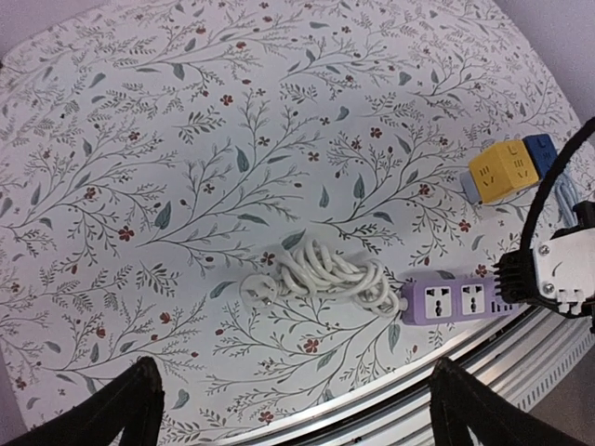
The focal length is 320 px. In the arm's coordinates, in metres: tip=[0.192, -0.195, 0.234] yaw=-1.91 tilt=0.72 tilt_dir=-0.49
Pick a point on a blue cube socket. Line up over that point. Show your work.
Blue cube socket: at (540, 146)
Going straight down, the gripper lands at: (266, 330)
Offset right in the image: about 0.342 m
Offset up in the image: about 0.203 m
Image right, in the arm's axes = (cos(yaw), sin(yaw)) = (cos(-1.91), sin(-1.91)) = (-0.333, -0.943)
Image up, in the arm's axes = (-sin(yaw), cos(yaw)) = (0.943, -0.333)
Move = offset right * image right + offset up * image up = 0.342 * (-0.333, -0.943) + 0.203 * (0.943, -0.333) = (0.078, -0.390) m
Goal = tip + move = (0.192, -0.195) + (0.078, -0.390) = (0.270, -0.585) m
Distance to move = sqrt(0.078^2 + (-0.390)^2) = 0.398 m
Already lined up (within 0.02 m)? 0.398 >= 0.02, so no
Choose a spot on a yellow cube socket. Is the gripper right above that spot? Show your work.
Yellow cube socket: at (503, 171)
Going straight down, the gripper lands at: (266, 330)
Offset right in the image: about 0.260 m
Offset up in the image: about 0.161 m
Image right, in the arm's axes = (cos(yaw), sin(yaw)) = (cos(-1.91), sin(-1.91)) = (-0.333, -0.943)
Image up, in the arm's axes = (-sin(yaw), cos(yaw)) = (0.943, -0.333)
Move = offset right * image right + offset up * image up = 0.260 * (-0.333, -0.943) + 0.161 * (0.943, -0.333) = (0.065, -0.299) m
Goal = tip + move = (0.192, -0.195) + (0.065, -0.299) = (0.257, -0.494) m
Distance to move = sqrt(0.065^2 + (-0.299)^2) = 0.306 m
Lined up (within 0.02 m)? 0.306 >= 0.02, so no
